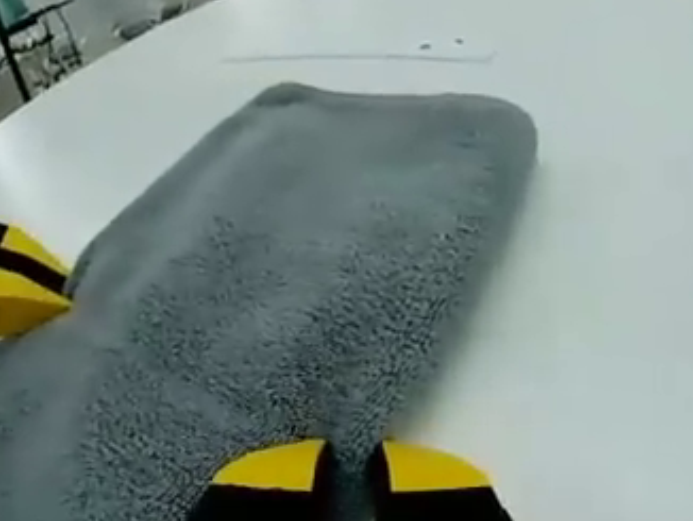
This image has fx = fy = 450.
Query: Which one is less deep in the scene, the surface at column 419, row 451 or the towel at column 275, row 258?
Result: The surface at column 419, row 451.
Query: For the surface at column 62, row 135 and the surface at column 145, row 258, which is farther from the camera?
Result: The surface at column 62, row 135.
Query: Tell me the distance from the viewpoint to the surface at column 498, row 343.
Result: 5.8 inches.
Query: Determine whether the surface at column 657, row 3 or the surface at column 130, row 154 is closer to the camera.
Result: The surface at column 130, row 154.
